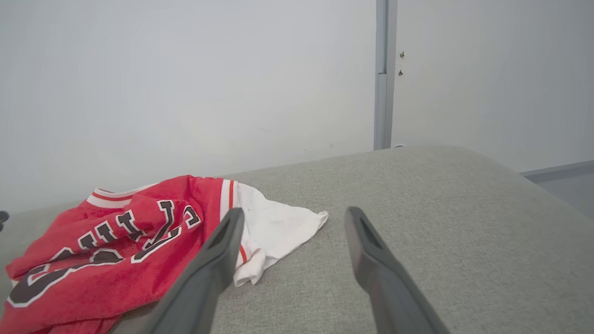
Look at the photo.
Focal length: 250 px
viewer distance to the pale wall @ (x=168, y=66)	46.6 centimetres
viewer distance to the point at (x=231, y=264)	8.6 centimetres
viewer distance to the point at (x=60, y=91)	45.5 centimetres
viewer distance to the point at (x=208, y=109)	51.3 centimetres
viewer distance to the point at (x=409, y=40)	54.7 centimetres
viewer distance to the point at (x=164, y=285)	18.0 centimetres
